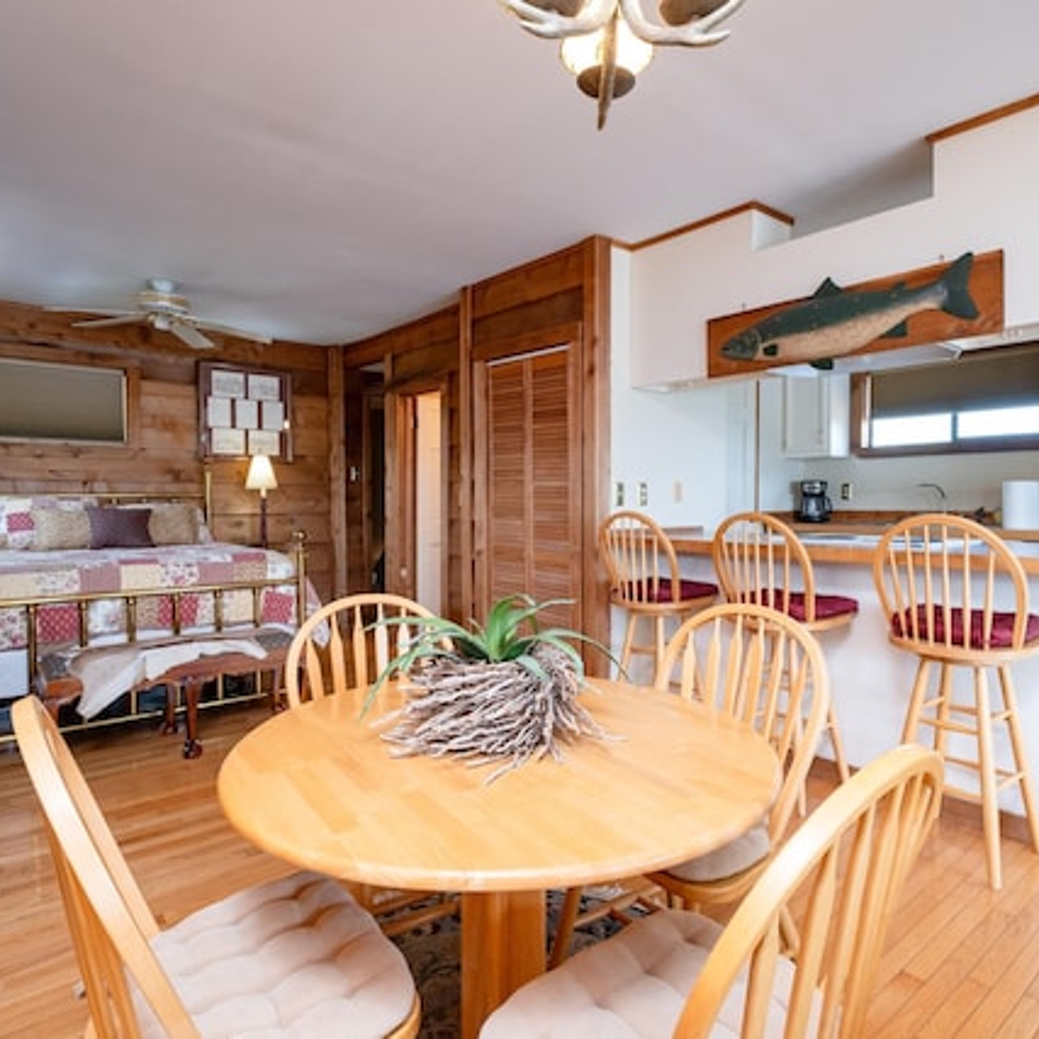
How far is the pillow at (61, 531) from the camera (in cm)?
455.1
